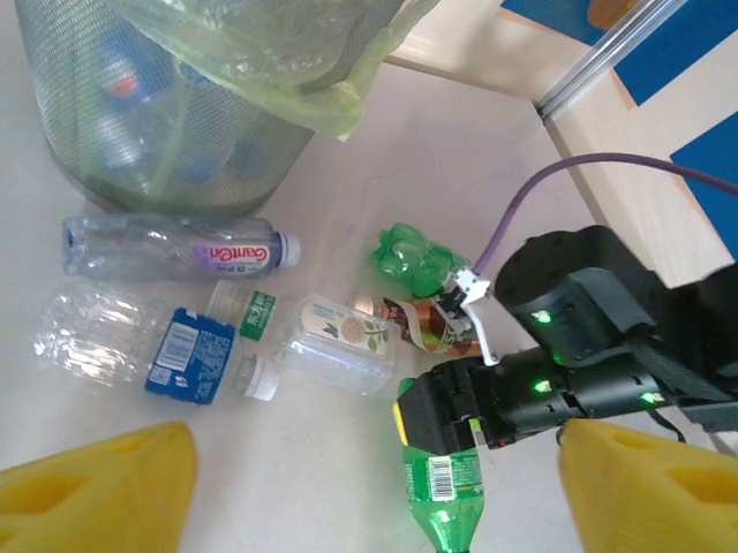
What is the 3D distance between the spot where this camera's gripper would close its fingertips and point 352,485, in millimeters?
320

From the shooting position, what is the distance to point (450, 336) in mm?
441

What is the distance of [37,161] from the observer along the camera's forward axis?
14.78 inches

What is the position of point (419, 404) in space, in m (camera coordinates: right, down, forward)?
(0.037, 0.097, 0.341)

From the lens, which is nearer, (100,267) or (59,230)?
(100,267)

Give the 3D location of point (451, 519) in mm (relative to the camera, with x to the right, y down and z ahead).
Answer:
(62, 184, 340)

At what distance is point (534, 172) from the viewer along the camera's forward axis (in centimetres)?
77.7

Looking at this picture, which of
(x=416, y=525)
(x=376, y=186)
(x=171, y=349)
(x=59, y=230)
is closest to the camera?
(x=171, y=349)

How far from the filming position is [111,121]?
29.9cm

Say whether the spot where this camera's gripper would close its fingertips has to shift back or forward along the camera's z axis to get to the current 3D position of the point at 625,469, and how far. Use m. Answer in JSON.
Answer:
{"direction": "back", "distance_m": 0.023}

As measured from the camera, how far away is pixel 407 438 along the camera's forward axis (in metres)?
0.355

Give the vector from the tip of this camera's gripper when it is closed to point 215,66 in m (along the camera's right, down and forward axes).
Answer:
(-0.081, -0.142, 0.137)

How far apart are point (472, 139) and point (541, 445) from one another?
1.528ft

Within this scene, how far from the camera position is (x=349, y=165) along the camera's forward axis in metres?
0.559

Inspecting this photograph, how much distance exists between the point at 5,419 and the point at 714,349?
1.377 ft

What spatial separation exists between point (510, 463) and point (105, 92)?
1.571ft

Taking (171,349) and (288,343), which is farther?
(288,343)

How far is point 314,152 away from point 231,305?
249mm

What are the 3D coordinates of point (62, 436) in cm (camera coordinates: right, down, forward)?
(-20.6, 10.8, 30.1)

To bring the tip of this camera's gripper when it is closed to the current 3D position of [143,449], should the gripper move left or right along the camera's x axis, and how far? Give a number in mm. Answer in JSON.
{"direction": "left", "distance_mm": 41}

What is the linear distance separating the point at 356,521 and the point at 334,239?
0.896 feet

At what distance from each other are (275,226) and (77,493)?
411 millimetres

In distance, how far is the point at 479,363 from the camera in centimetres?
33.9

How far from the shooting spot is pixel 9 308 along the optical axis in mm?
319

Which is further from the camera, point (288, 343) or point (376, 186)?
point (376, 186)

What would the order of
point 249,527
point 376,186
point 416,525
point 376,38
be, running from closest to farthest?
point 376,38 → point 249,527 → point 416,525 → point 376,186

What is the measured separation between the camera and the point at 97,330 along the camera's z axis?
33.9 cm
